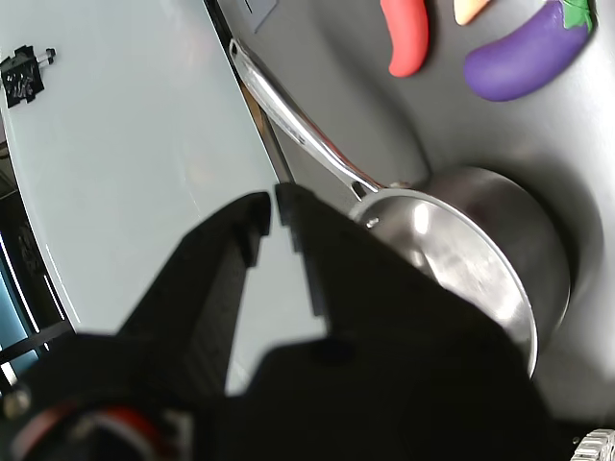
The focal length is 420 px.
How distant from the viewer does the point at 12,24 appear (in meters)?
0.45

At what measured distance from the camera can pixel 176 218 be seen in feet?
2.03

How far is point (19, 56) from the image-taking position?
1.537ft

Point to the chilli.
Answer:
(407,37)

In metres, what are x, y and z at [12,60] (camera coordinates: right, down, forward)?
(-0.449, -0.273, 0.464)

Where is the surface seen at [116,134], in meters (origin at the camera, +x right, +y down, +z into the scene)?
(-0.275, -0.150, 0.568)

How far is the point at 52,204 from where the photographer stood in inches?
21.18

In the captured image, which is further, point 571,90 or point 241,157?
point 241,157

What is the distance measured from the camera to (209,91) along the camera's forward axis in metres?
0.62

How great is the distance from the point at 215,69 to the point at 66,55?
10.03 inches

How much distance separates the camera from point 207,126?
62.5cm

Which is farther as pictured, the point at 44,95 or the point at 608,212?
the point at 44,95

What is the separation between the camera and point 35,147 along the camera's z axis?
0.52 metres

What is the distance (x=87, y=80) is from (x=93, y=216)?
0.705ft

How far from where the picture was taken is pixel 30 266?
2636 mm

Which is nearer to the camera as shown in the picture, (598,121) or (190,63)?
(598,121)

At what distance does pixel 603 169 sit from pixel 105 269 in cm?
63.6

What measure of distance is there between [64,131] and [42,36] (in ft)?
0.57
